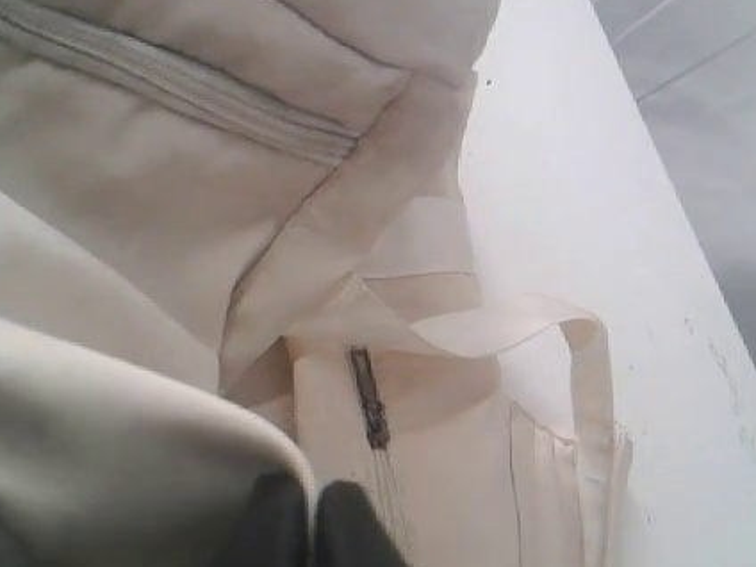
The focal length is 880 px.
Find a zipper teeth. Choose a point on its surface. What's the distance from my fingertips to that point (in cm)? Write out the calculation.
Where the fingertips would meet: at (308, 546), depth ≈ 12.0 cm
Zipper teeth: at (113, 56), depth ≈ 24.9 cm
Ahead = object depth - fingertip depth = 24.9 - 12.0 = 12.9 cm
Right of the fingertips ≈ -5.5 cm
Down from the fingertips ≈ -10.4 cm
Straight-line distance = √(ahead² + right² + down²) = √(12.9² + (-5.5)² + (-10.4)²) = 17.5 cm
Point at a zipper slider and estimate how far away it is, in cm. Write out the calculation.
Position in the image: (359, 357)
Edges: (359, 348), (382, 449)
Apparent size = √((382 - 359)² + (449 - 348)²) = 104 px
Actual size ≈ 4.0 cm
Depth = focal length · actual size / apparent size = 880 · 4.0 / 104 = 33.8 cm
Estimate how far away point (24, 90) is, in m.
0.25
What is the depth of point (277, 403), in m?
0.33
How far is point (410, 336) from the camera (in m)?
0.35
